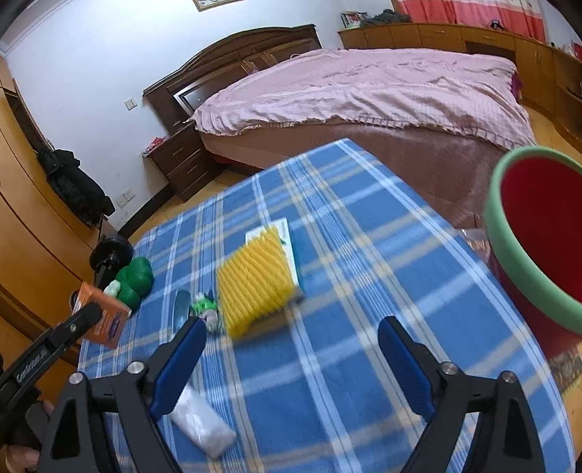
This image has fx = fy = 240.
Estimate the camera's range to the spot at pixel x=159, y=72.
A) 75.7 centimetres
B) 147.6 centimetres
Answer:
B
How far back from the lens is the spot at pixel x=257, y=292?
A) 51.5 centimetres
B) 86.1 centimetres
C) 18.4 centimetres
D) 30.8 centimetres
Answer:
C
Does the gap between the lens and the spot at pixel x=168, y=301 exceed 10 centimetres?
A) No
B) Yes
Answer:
B
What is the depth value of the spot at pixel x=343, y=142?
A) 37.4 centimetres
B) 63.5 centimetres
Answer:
A
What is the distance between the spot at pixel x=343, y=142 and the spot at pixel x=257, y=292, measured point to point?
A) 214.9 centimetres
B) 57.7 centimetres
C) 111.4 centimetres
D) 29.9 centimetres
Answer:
D
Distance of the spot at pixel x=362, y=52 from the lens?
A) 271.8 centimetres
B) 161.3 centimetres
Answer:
B
